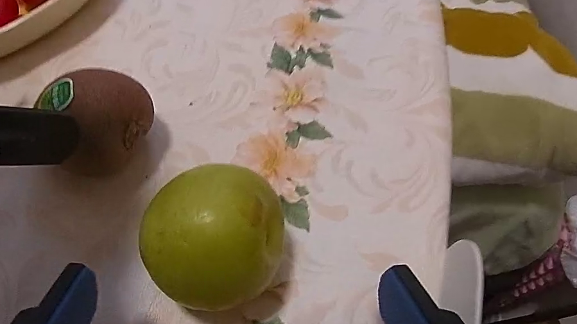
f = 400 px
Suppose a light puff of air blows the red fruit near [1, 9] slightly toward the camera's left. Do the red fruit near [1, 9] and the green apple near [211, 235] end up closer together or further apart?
Further apart
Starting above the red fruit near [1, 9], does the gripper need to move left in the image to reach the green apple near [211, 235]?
No
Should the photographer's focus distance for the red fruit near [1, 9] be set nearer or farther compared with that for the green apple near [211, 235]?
Farther
